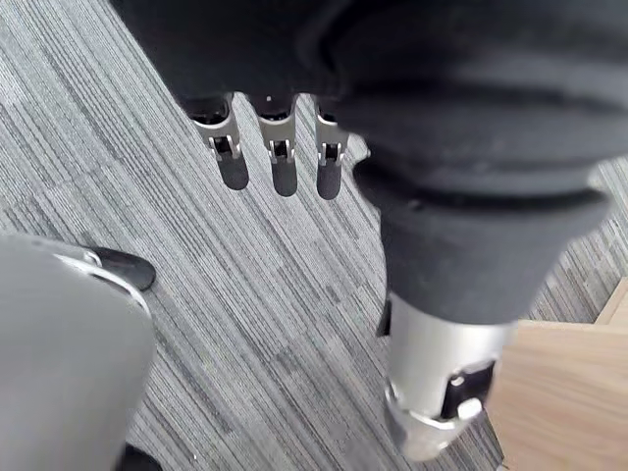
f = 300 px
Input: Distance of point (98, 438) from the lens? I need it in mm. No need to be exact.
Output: Roughly 170 mm
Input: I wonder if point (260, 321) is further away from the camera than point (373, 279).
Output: No
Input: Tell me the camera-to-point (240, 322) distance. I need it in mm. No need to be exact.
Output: Roughly 575 mm
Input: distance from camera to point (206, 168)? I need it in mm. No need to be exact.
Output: Roughly 588 mm
